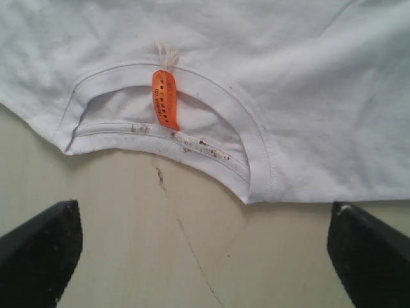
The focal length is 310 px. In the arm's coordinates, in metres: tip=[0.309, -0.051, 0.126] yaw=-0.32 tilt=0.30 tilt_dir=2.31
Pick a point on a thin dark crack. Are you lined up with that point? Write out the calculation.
Thin dark crack: at (189, 243)
Where the gripper would land: (251, 143)
Error right in the image: about -0.053 m
Error up in the image: about -0.095 m
Image right, in the arm's axes = (cos(yaw), sin(yaw)) = (cos(-0.32), sin(-0.32)) = (0.949, -0.315)
Image up, in the arm's axes = (-sin(yaw), cos(yaw)) = (0.315, 0.949)
Move = error right * image right + error up * image up = -0.053 * (0.949, -0.315) + (-0.095) * (0.315, 0.949) = (-0.080, -0.073) m
Target = tip + move = (0.309, -0.051) + (-0.080, -0.073) = (0.229, -0.124) m
Length of the move = sqrt((-0.080)^2 + (-0.073)^2) = 0.108 m
Lined up (within 0.02 m)? 0.108 >= 0.02, so no
